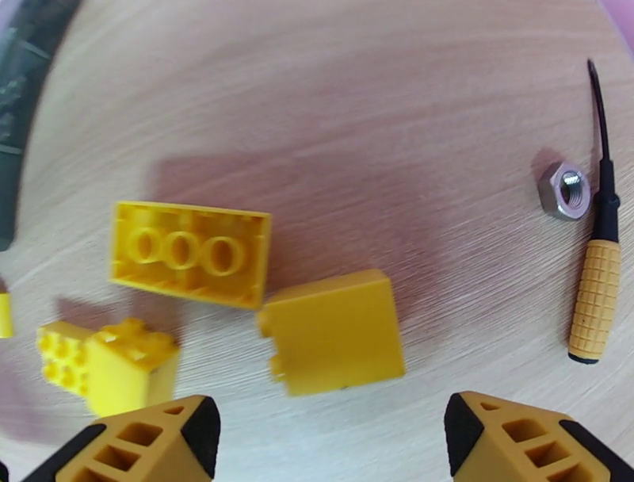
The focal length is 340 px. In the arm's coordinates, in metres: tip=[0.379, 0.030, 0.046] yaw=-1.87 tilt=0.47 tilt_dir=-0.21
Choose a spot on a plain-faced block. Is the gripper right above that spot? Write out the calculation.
Plain-faced block: pixel (336, 336)
Spot straight below the gripper: (337, 369)
Offset right in the image ≈ 0.000 m
Offset up in the image ≈ 0.023 m
Image right, in the arm's axes = (cos(yaw), sin(yaw)) = (cos(-1.87), sin(-1.87)) = (-0.295, -0.956)
Image up, in the arm's axes = (-sin(yaw), cos(yaw)) = (0.956, -0.295)
Move = offset right × image right + offset up × image up = 0.000 × (-0.295, -0.956) + 0.023 × (0.956, -0.295) = (0.022, -0.007) m
Goal = tip + move = (0.379, 0.030) + (0.022, -0.007) = (0.401, 0.023) m
Distance to move = √(0.022² + (-0.007)²) = 0.023 m
Lined up (within 0.02 m)? 0.023 ≥ 0.02, so no
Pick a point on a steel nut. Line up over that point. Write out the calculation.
Steel nut: pixel (565, 189)
Spot straight below the gripper: (337, 369)
Offset right in the image ≈ 0.103 m
Offset up in the image ≈ 0.074 m
Image right, in the arm's axes = (cos(yaw), sin(yaw)) = (cos(-1.87), sin(-1.87)) = (-0.295, -0.956)
Image up, in the arm's axes = (-sin(yaw), cos(yaw)) = (0.956, -0.295)
Move = offset right × image right + offset up × image up = 0.103 × (-0.295, -0.956) + 0.074 × (0.956, -0.295) = (0.040, -0.120) m
Goal = tip + move = (0.379, 0.030) + (0.040, -0.120) = (0.419, -0.090) m
Distance to move = √(0.040² + (-0.120)²) = 0.126 m
Already lined up (within 0.02 m)? 0.126 ≥ 0.02, so no
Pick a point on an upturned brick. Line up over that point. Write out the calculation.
Upturned brick: pixel (188, 254)
Spot straight below the gripper: (337, 369)
Offset right in the image ≈ -0.051 m
Offset up in the image ≈ 0.047 m
Image right, in the arm's axes = (cos(yaw), sin(yaw)) = (cos(-1.87), sin(-1.87)) = (-0.295, -0.956)
Image up, in the arm's axes = (-sin(yaw), cos(yaw)) = (0.956, -0.295)
Move = offset right × image right + offset up × image up = -0.051 × (-0.295, -0.956) + 0.047 × (0.956, -0.295) = (0.060, 0.035) m
Goal = tip + move = (0.379, 0.030) + (0.060, 0.035) = (0.439, 0.065) m
Distance to move = √(0.060² + 0.035²) = 0.069 m
Already lined up (within 0.02 m)? 0.069 ≥ 0.02, so no
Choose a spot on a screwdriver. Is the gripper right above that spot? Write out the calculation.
Screwdriver: pixel (596, 284)
Spot straight below the gripper: (337, 369)
Offset right in the image ≈ 0.115 m
Offset up in the image ≈ 0.032 m
Image right, in the arm's axes = (cos(yaw), sin(yaw)) = (cos(-1.87), sin(-1.87)) = (-0.295, -0.956)
Image up, in the arm's axes = (-sin(yaw), cos(yaw)) = (0.956, -0.295)
Move = offset right × image right + offset up × image up = 0.115 × (-0.295, -0.956) + 0.032 × (0.956, -0.295) = (-0.003, -0.119) m
Goal = tip + move = (0.379, 0.030) + (-0.003, -0.119) = (0.376, -0.089) m
Distance to move = √((-0.003)² + (-0.119)²) = 0.119 m
Lined up (within 0.02 m)? 0.119 ≥ 0.02, so no
